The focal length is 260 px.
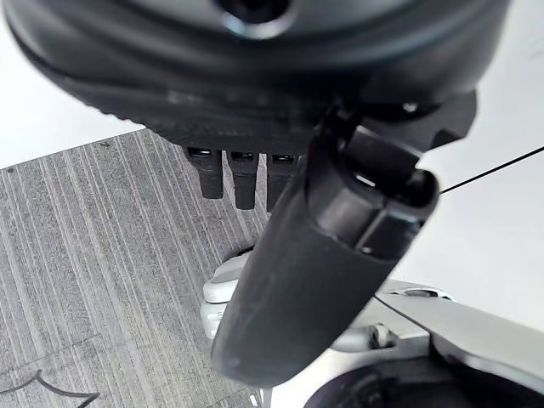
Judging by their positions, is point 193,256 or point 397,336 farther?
point 193,256

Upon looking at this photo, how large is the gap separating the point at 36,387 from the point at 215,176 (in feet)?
2.36

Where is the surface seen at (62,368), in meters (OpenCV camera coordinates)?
(-0.462, 0.324, 0.539)

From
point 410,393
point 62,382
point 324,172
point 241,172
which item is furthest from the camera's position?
point 62,382

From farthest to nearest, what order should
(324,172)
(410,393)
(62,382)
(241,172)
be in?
(62,382) → (241,172) → (410,393) → (324,172)

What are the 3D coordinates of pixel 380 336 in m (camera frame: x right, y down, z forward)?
(0.035, 0.044, 0.093)

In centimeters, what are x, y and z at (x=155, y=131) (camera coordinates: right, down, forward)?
(-3.6, -2.4, 7.4)

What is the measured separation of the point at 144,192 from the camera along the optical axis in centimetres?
63.9

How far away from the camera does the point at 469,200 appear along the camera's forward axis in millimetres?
353

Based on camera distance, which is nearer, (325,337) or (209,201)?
(325,337)

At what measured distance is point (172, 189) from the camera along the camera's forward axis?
2.132ft

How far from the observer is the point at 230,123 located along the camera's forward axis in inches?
2.45

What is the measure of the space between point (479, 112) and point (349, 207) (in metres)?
0.34

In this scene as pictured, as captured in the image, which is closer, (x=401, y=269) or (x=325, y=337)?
(x=325, y=337)

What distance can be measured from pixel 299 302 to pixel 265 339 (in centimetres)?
1.7

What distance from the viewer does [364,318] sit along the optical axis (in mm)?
104

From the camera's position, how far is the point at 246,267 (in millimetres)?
68

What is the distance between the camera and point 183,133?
0.08 metres

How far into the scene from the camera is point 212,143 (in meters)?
0.09

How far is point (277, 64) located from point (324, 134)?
0.66 inches

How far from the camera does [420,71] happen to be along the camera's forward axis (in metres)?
0.04

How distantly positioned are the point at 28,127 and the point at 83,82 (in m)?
0.68

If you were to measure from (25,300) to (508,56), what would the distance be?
2.951 ft
